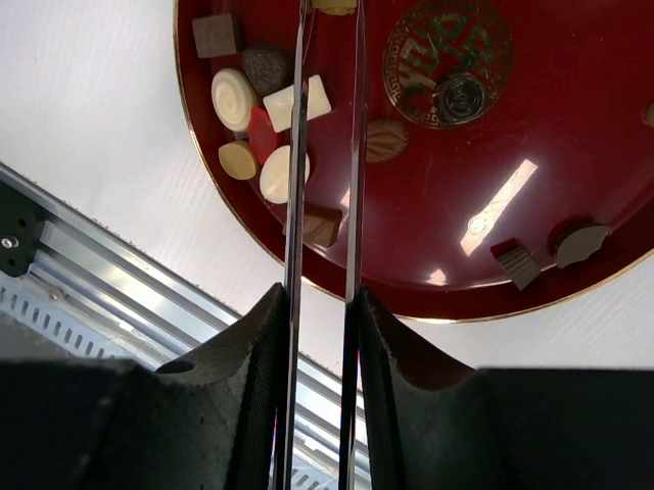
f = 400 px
Guess how far the surface at (499, 451) is from the lens.

Approx. 3.1 cm.

The surface at (218, 31) and the surface at (43, 108): which is further from the camera?

The surface at (43, 108).

How far does the surface at (504, 284) lie from the point of view of this shot?

Approx. 25.3 cm.

Which is farther away in this picture, the surface at (194, 50) or the surface at (186, 197)?

The surface at (186, 197).

Please determine how far apart the surface at (342, 295) and the surface at (43, 108) are.

Approx. 24.8 cm.

How far is the surface at (342, 295) from me, looking through this camera?

Approx. 25.8 cm.

Give an estimate of the distance between the surface at (218, 31) and the surface at (186, 197).

Approx. 11.3 cm.

